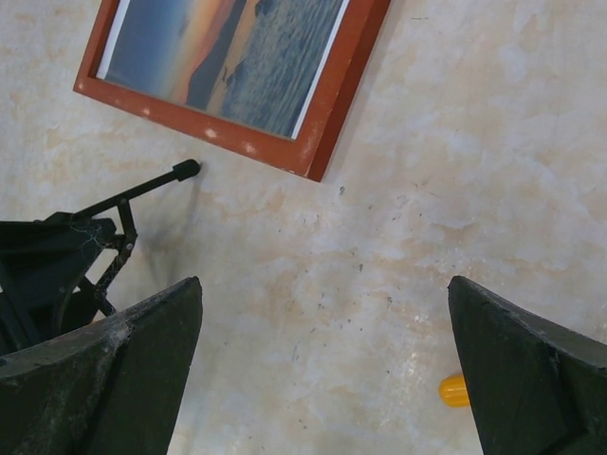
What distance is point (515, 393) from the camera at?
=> 9.2 centimetres
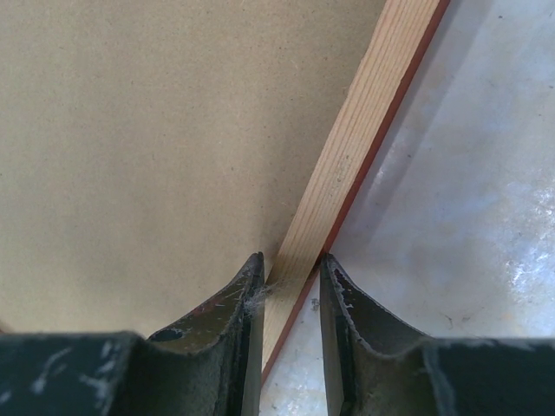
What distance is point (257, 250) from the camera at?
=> 15.6 centimetres
